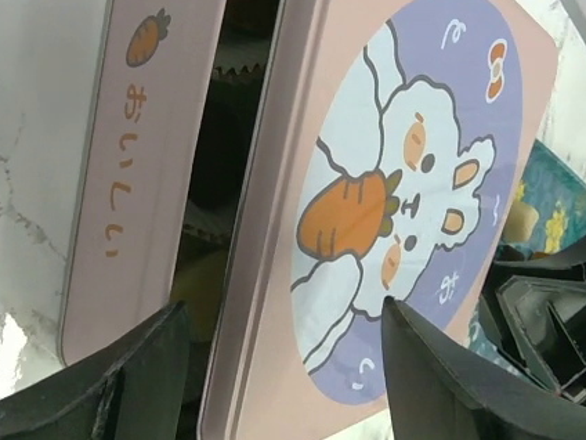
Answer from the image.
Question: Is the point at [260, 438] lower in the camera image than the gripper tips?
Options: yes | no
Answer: yes

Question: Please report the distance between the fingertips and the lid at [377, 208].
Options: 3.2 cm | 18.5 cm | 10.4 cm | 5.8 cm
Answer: 5.8 cm

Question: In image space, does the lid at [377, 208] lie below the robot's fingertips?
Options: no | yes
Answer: no

